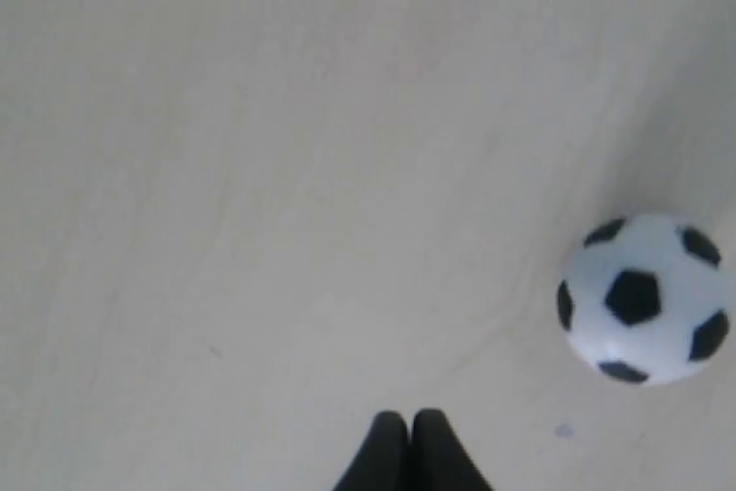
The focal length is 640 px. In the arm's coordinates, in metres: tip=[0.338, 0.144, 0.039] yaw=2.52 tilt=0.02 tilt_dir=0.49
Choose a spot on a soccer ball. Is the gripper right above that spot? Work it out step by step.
Soccer ball: pixel (642, 294)
Going straight down, the gripper lands at: (413, 347)
Error right in the image ~ 0.043 m
Error up in the image ~ 0.029 m
Image right, in the arm's axes = (cos(yaw), sin(yaw)) = (cos(2.52), sin(2.52)) = (-0.813, 0.582)
Image up, in the arm's axes = (-sin(yaw), cos(yaw)) = (-0.582, -0.813)
Move = error right * image right + error up * image up = 0.043 * (-0.813, 0.582) + 0.029 * (-0.582, -0.813) = (-0.052, 0.001) m
Goal = tip + move = (0.338, 0.144) + (-0.052, 0.001) = (0.286, 0.145) m
Distance to move = sqrt((-0.052)**2 + 0.001**2) = 0.052 m
Lined up (within 0.02 m)? 0.052 >= 0.02, so no
